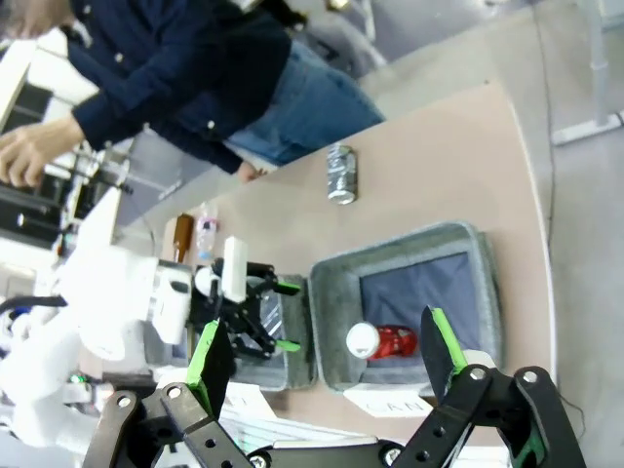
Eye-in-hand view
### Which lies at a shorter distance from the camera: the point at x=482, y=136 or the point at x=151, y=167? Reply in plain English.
The point at x=482, y=136.

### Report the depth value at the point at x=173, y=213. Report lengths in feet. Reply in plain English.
About 11 ft.

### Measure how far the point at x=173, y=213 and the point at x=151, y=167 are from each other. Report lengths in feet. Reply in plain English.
About 4 ft, straight-line.

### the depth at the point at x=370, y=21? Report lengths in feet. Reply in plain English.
About 7 ft.

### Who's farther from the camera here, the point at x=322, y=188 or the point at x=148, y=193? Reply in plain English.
The point at x=148, y=193 is more distant.

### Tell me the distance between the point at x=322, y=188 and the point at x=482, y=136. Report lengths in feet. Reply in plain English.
~1 ft

